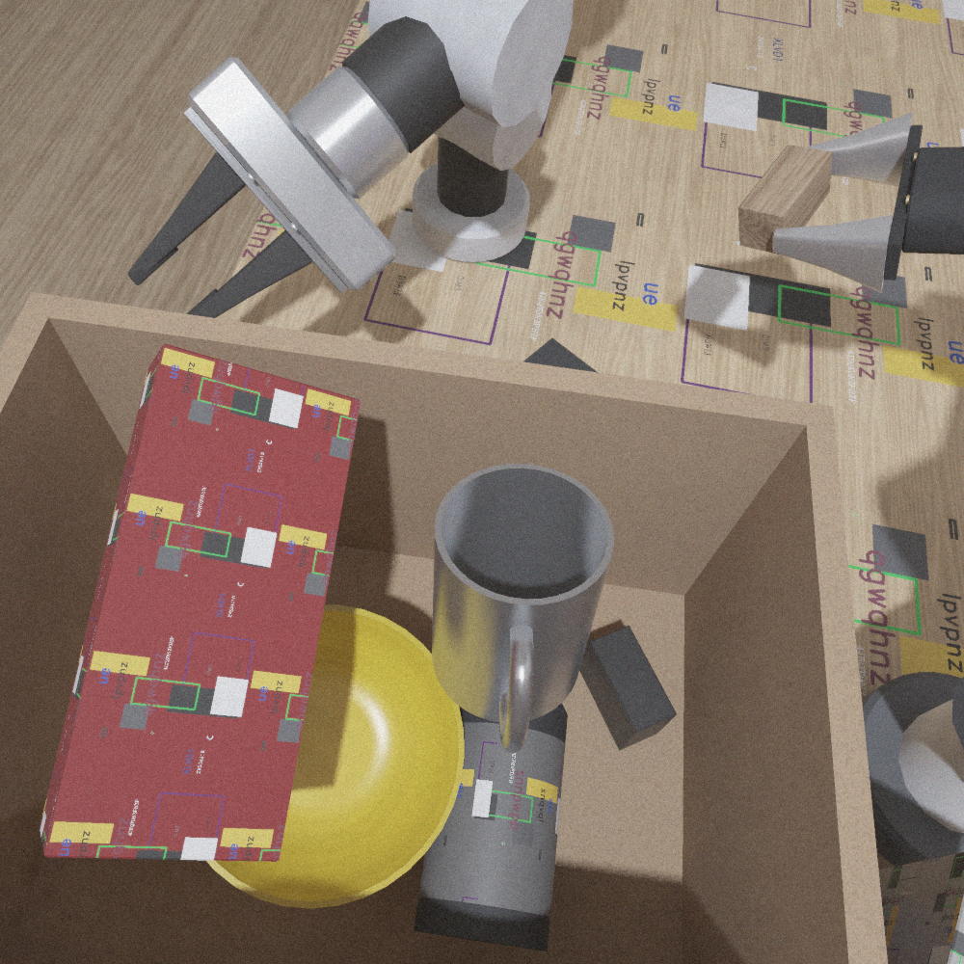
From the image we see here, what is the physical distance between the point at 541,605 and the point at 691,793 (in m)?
0.238

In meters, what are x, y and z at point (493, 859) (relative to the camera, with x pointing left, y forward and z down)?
(-0.005, 0.414, 0.184)

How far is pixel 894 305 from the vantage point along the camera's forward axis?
755mm

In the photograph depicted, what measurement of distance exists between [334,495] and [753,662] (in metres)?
0.234

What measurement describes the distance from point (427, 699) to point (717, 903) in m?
0.183

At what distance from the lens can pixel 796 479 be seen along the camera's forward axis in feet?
1.356

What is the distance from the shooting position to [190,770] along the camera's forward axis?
318mm

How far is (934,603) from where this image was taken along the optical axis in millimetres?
612

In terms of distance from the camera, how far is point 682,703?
1.838 ft

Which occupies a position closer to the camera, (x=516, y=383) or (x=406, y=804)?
(x=516, y=383)

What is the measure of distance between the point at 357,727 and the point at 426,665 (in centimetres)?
5.5

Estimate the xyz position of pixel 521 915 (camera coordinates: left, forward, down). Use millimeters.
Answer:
(-19, 407, 208)

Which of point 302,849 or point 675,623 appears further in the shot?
point 675,623

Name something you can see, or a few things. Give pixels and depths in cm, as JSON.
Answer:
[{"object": "mug", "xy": [520, 557], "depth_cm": 45.0}, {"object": "box", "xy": [203, 619], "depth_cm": 32.7}]

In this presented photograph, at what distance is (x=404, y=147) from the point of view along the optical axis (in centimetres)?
47.5

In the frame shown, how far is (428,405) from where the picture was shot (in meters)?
0.437

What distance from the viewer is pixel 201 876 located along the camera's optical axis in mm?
491

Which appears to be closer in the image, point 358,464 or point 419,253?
point 358,464
